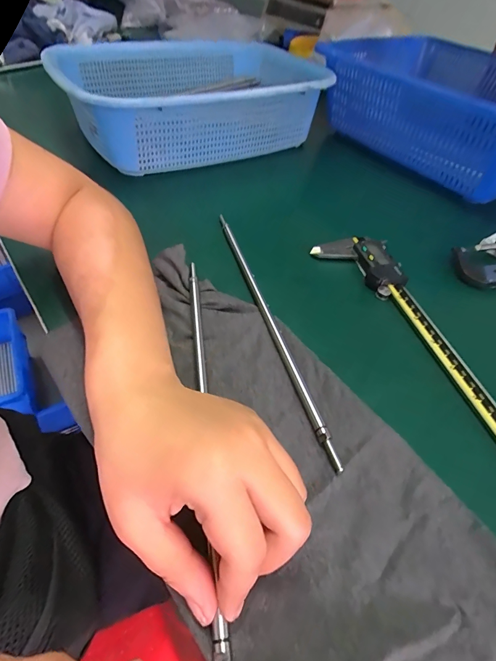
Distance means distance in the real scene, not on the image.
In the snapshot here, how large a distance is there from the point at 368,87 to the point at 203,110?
0.20 m

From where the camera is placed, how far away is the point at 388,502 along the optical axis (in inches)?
7.99

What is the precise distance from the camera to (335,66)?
0.46 metres

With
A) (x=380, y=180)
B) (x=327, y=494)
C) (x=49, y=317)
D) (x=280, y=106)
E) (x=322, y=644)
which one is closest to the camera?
(x=322, y=644)

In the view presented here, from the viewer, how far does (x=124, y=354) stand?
7.73 inches

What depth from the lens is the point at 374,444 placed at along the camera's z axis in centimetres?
21.8

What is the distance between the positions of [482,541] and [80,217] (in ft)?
1.03

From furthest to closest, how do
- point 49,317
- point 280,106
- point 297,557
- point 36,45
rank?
point 36,45 → point 280,106 → point 49,317 → point 297,557

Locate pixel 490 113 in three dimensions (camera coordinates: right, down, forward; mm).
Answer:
(236, -211, 353)

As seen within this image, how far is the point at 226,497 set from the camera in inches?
5.74

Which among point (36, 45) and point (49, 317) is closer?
point (49, 317)

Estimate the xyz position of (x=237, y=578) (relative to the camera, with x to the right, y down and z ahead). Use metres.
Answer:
(-0.004, 0.100, 0.146)

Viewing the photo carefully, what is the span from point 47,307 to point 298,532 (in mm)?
242

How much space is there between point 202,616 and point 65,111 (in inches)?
25.48

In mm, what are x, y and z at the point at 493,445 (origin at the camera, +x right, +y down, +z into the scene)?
(161, 75, 238)

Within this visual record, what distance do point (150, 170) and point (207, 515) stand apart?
0.40 m

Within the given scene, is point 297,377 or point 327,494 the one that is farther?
point 297,377

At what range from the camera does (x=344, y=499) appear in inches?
7.95

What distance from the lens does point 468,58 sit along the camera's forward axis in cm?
50.1

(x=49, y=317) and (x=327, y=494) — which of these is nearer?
(x=327, y=494)

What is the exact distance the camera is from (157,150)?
1.332 feet

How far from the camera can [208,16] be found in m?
0.82

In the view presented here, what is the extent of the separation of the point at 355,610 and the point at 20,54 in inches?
34.74
